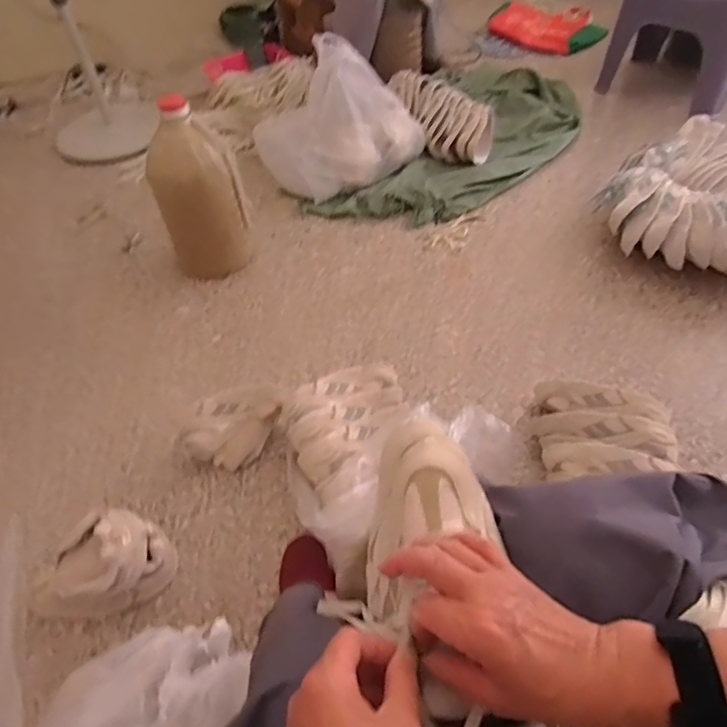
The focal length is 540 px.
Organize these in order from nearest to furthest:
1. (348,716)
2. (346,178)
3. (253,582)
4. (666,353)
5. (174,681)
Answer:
(348,716) < (174,681) < (253,582) < (666,353) < (346,178)

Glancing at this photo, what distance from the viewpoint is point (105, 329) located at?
49.02 inches

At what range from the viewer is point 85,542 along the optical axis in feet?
2.727

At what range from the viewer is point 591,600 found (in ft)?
1.298

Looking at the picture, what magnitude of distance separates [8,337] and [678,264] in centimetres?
148.9

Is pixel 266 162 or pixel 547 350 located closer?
pixel 547 350

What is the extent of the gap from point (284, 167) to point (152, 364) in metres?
0.721

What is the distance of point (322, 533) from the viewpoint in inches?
30.50

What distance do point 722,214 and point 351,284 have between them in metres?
0.808

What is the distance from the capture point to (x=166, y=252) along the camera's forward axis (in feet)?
4.562

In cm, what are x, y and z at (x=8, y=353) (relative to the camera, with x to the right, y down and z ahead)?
(-76.8, -2.1, 117.7)

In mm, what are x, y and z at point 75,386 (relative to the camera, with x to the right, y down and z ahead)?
(-601, 47, 1134)

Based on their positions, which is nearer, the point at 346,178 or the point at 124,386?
the point at 124,386

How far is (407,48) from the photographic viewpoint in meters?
1.723

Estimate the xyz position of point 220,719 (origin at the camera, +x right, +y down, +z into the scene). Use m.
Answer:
(-0.153, 0.380, 0.581)

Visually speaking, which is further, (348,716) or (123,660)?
(123,660)

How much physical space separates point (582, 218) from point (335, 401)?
2.855 feet

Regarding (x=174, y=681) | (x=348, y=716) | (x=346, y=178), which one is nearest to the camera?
(x=348, y=716)

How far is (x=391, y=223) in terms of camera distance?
140.6cm

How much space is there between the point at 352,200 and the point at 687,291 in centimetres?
83.5

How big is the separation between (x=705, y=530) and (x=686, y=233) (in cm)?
90.0

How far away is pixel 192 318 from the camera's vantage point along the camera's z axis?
1251mm

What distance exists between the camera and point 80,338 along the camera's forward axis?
122.4 centimetres
